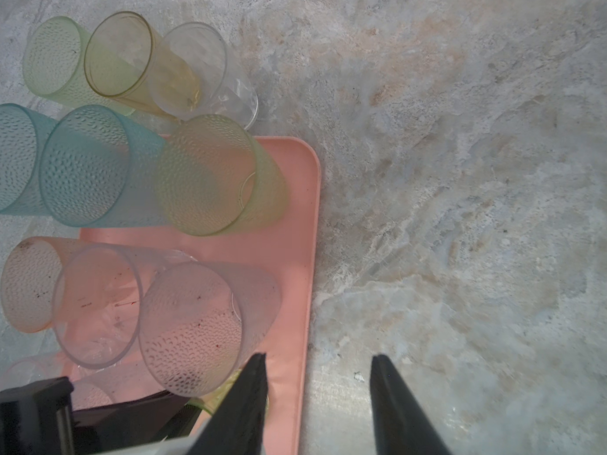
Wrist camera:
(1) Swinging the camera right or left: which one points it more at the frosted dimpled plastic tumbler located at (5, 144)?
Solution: left
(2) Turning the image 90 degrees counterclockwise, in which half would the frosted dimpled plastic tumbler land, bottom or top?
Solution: bottom
